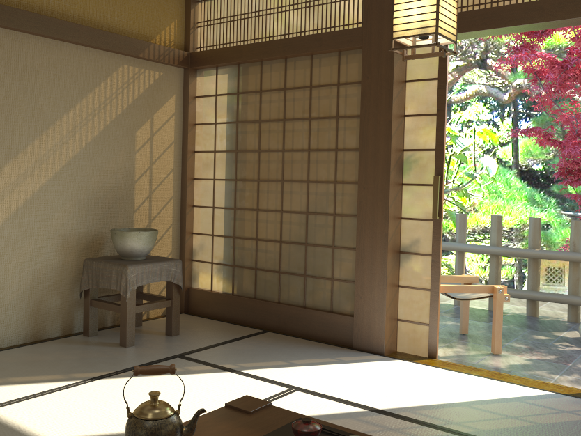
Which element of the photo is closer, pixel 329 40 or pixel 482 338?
pixel 329 40

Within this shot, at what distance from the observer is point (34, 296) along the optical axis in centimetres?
452

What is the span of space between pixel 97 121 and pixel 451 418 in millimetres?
3384

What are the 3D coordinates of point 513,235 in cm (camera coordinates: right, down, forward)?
(353, 27, 987)

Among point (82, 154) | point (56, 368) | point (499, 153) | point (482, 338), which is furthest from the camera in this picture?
point (499, 153)

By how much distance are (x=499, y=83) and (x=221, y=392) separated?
7945 mm

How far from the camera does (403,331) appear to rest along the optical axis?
4.58m

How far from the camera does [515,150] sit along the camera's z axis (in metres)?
9.80

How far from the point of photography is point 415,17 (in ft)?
8.79

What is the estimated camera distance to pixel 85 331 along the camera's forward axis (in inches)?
185

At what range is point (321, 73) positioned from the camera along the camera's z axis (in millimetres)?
4801

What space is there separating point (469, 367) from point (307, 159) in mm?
1947

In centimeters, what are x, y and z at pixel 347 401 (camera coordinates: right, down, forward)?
(32, 102, 347)

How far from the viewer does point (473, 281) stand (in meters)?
5.51

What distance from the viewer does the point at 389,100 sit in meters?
4.36

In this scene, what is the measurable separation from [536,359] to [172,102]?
3711mm

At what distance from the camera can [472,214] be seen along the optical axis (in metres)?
10.1

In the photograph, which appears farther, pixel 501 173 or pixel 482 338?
pixel 501 173

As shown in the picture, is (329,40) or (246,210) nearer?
(329,40)

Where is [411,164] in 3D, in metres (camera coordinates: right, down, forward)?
(0.88, -0.39, 4.50)

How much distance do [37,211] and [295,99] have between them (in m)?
2.15

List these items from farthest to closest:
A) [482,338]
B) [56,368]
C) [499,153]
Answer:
[499,153], [482,338], [56,368]

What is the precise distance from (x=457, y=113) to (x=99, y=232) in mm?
6882
